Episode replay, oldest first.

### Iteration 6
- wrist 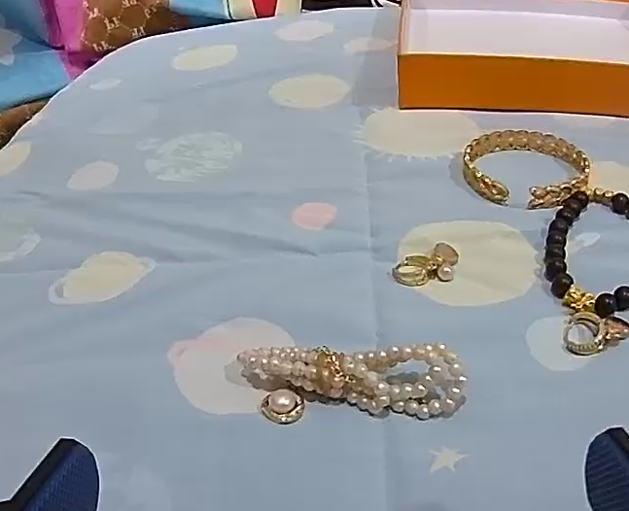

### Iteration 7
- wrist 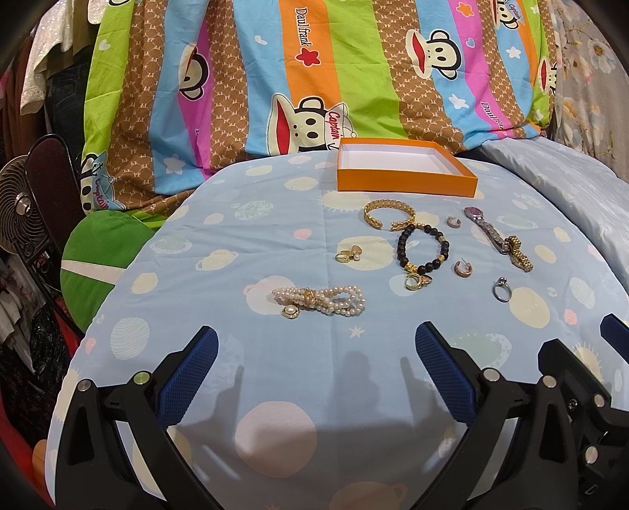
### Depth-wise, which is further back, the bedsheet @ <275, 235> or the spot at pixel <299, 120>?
The spot at pixel <299, 120>

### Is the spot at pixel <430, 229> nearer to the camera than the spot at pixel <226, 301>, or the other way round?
The spot at pixel <226, 301>

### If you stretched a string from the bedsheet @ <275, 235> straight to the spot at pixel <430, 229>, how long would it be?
16.4 cm

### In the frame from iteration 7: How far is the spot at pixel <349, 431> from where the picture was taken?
10.6 cm

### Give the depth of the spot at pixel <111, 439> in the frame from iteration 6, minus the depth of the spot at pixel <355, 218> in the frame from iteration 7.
-9.4 cm

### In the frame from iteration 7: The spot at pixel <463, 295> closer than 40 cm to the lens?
Yes

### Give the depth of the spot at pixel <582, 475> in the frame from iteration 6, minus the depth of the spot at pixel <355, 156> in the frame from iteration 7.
-29.6 cm

